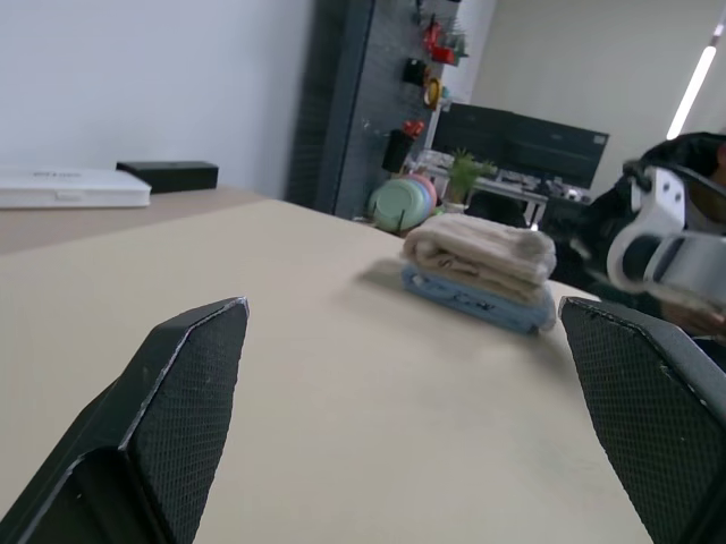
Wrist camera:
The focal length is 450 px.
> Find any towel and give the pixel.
<481, 251>
